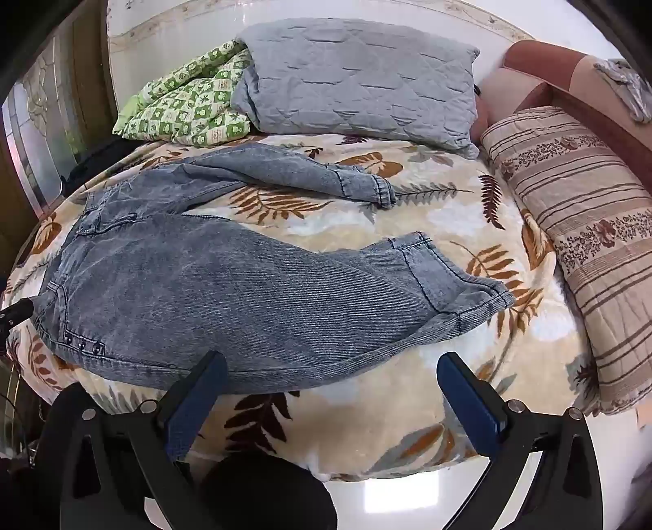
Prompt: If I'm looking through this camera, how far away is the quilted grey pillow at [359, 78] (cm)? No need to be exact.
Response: 44

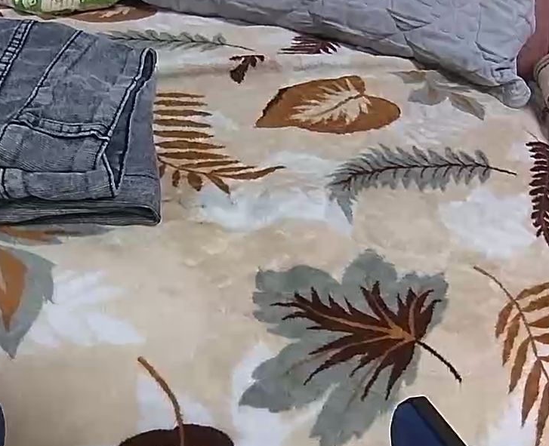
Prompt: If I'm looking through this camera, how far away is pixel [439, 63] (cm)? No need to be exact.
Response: 59

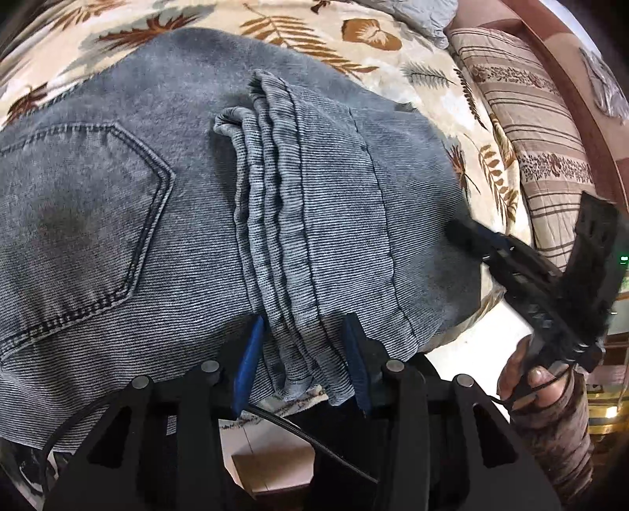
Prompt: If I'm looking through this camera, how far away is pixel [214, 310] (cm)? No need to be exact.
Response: 10

